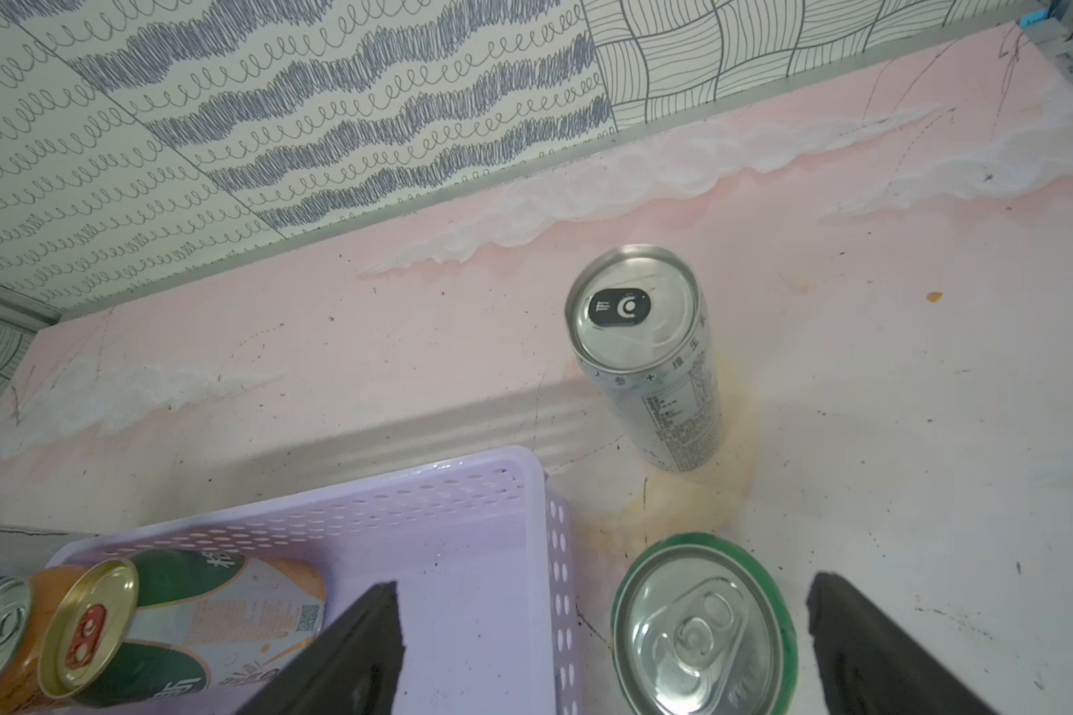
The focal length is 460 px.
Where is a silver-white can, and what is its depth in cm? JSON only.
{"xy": [636, 306], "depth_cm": 17.7}
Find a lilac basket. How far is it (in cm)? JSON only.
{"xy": [456, 529], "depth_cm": 30.9}
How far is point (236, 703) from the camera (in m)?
0.30
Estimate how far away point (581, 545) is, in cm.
28.5
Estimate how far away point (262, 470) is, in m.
0.38
